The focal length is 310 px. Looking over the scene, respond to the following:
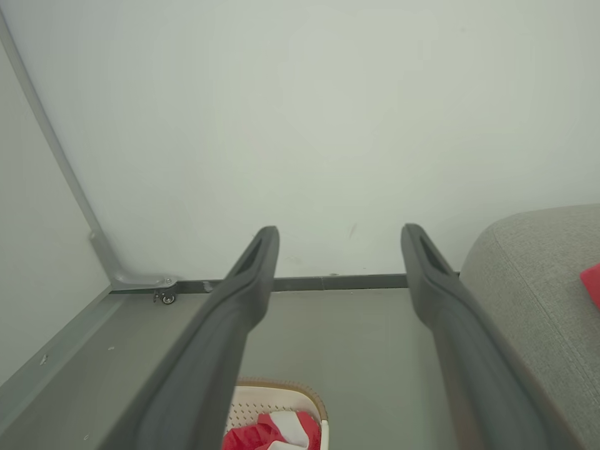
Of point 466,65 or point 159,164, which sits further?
point 159,164

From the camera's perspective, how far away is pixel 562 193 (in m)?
0.652

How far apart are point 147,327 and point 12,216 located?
0.424m

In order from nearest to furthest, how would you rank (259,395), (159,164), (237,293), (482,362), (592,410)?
(482,362), (237,293), (592,410), (259,395), (159,164)

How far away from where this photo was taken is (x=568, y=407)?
22.6 centimetres

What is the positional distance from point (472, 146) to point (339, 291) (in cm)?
51.8

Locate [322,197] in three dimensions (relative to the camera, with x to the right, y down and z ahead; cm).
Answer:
(6.0, -7.1, 79.2)

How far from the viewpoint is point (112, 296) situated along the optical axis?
102.2 cm

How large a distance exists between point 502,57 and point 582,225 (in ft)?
1.243

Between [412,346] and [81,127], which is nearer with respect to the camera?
[412,346]

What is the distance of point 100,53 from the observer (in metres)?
0.762

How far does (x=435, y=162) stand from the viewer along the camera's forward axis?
2.266 feet

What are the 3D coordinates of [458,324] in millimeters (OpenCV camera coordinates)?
(38, 24, 69)

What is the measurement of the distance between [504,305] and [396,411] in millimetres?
347

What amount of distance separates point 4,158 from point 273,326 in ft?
2.514

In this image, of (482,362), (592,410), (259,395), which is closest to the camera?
(482,362)

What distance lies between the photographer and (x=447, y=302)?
0.075m

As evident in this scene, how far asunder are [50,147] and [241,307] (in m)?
1.069

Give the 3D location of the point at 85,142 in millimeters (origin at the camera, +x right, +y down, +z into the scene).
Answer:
(-568, -218, 878)

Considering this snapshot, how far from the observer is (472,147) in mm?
657

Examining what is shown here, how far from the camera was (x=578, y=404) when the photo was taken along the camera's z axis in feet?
0.723

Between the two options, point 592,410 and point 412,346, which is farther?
point 412,346

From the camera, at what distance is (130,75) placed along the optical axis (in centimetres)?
76.8
